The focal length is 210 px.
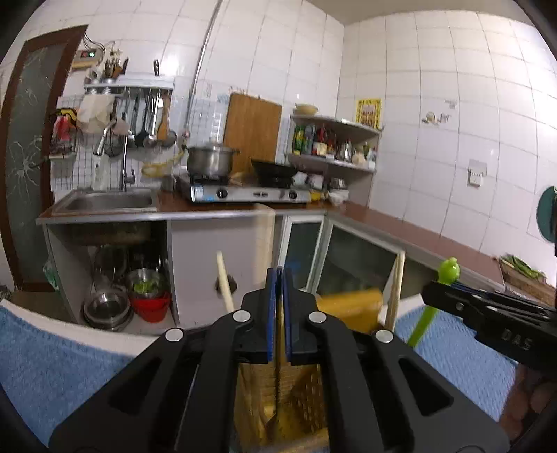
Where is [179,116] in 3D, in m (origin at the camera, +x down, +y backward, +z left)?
(-0.665, -1.132, 0.617)

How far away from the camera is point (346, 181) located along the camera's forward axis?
1.820 meters

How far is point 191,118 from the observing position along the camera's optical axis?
1187 millimetres

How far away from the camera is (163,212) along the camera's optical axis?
2.498ft

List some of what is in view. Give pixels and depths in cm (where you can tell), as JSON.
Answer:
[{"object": "thin dark utensil handle", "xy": [277, 387]}, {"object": "sink", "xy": [110, 201], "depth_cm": 77.7}, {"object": "holder", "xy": [348, 307], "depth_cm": 15.4}]

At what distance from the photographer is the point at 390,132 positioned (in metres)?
1.445

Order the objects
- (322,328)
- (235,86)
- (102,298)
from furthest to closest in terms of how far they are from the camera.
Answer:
1. (235,86)
2. (102,298)
3. (322,328)

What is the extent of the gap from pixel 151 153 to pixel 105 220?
0.631 m

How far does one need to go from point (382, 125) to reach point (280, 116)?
84.5cm

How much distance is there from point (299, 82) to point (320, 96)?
0.257 m

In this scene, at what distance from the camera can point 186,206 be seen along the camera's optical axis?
2.910 ft

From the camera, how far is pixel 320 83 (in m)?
1.663

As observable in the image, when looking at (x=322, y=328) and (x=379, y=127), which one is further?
(x=379, y=127)

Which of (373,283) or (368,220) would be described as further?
(368,220)

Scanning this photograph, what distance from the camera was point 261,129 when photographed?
1480 mm

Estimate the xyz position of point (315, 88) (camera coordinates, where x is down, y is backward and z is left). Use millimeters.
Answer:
(-1205, -1650, -334)

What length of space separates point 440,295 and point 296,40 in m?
2.055

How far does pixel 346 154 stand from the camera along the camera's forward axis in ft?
4.958
